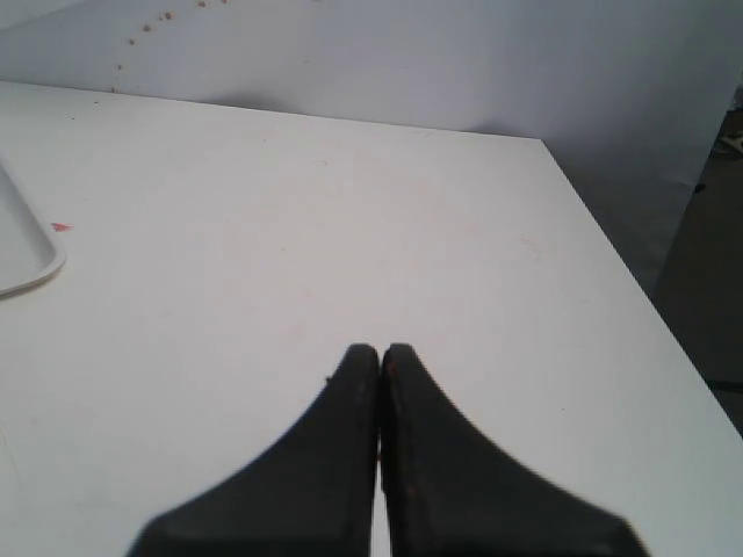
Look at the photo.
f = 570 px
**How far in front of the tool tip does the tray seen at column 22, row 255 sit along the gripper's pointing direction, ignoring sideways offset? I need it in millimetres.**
284mm

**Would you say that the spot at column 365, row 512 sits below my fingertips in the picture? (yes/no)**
yes

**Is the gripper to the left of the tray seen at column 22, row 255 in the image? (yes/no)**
no

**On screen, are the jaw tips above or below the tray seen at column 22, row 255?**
below

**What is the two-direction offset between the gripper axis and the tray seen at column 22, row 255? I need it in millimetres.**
244mm to the left and 70mm down

